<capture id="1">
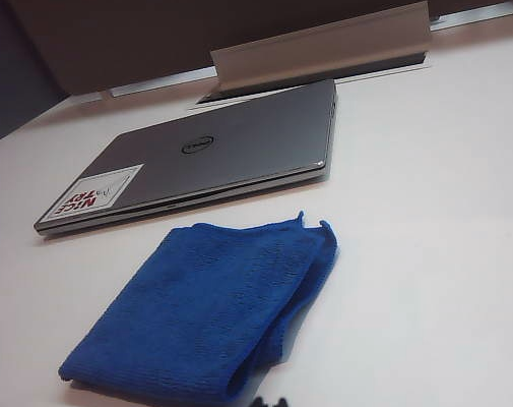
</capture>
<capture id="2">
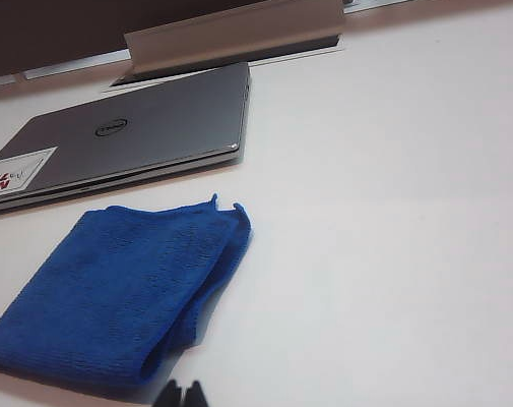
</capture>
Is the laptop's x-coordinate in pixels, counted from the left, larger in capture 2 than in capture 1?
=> no
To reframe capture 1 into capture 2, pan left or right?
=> right
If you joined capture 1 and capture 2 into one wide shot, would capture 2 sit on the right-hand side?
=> yes
